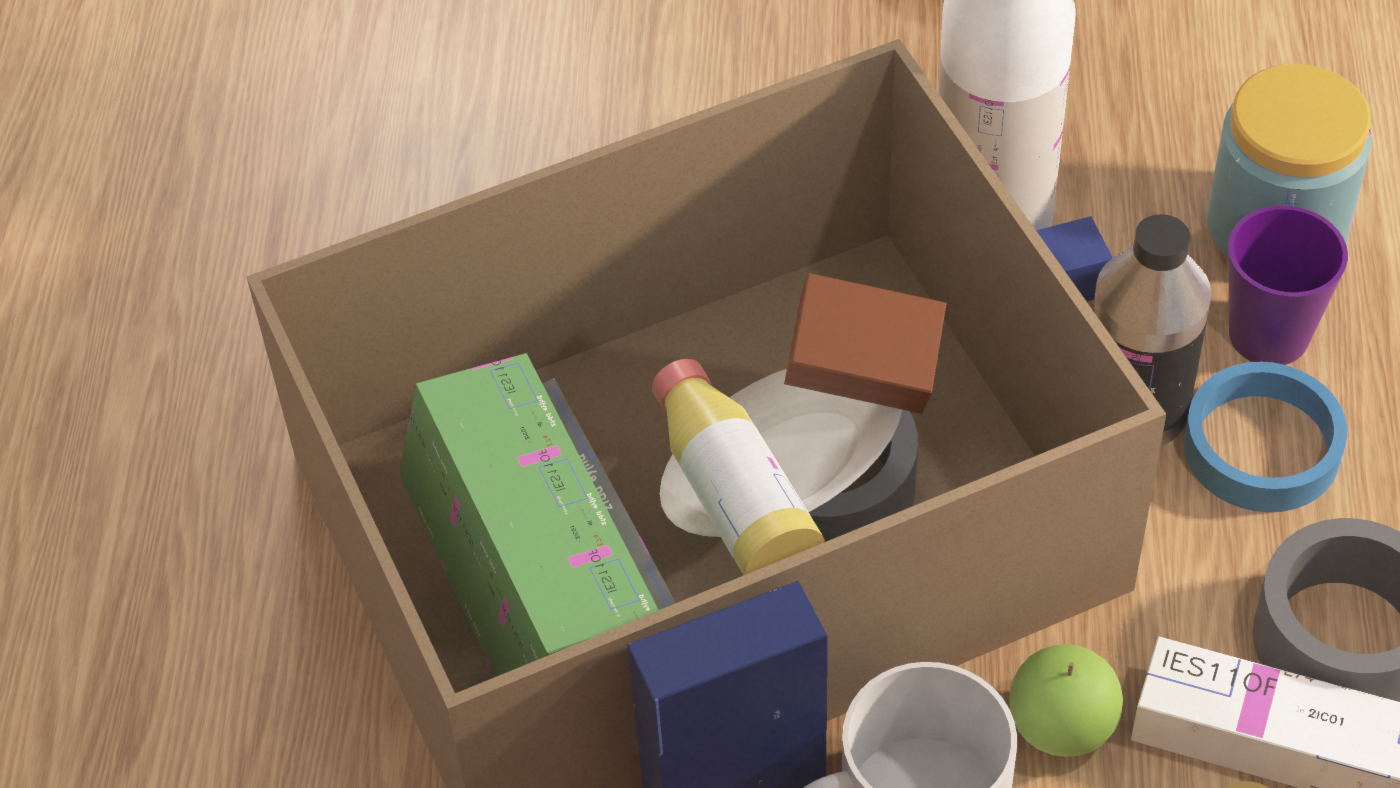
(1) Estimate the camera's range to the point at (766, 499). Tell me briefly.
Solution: Close to 1.37 m.
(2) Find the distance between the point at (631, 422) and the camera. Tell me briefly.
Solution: Maybe 1.59 m.
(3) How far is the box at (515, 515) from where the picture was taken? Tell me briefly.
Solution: Approximately 1.36 m.
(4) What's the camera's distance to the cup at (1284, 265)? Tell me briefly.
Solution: Close to 1.61 m.
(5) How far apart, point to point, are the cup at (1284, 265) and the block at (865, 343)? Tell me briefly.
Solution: I get 0.32 m.
